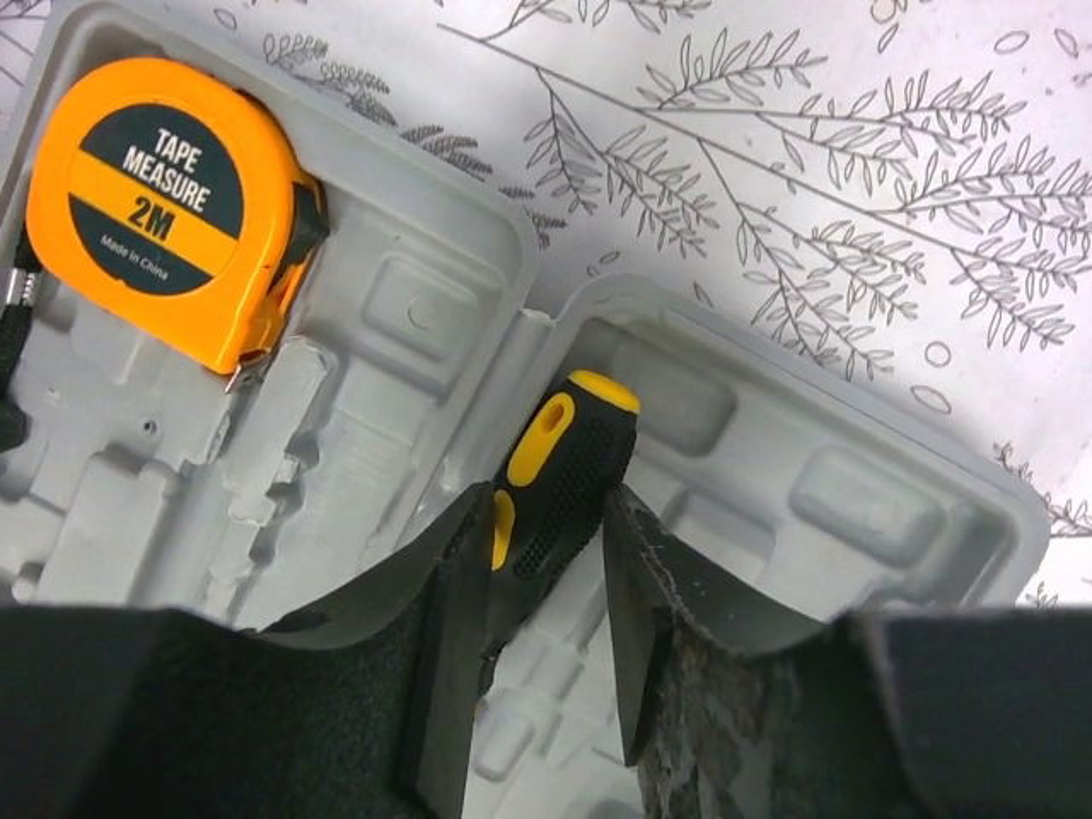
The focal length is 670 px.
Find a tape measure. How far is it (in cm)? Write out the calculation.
Position in the image: (176, 212)
Edges: (115, 314), (240, 93)
Size in the image = √((240 − 115)² + (314 − 93)²) = 254 px
Actual size ≈ 5.7 cm
Depth = focal length × actual size / size in the image = 670 × 5.7 / 254 = 15.0 cm
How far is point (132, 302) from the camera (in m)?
0.149
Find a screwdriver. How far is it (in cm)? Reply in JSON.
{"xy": [555, 478], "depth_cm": 14.1}
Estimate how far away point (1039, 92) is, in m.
0.153
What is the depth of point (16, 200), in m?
0.154
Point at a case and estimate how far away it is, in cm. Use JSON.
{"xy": [157, 487], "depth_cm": 16.5}
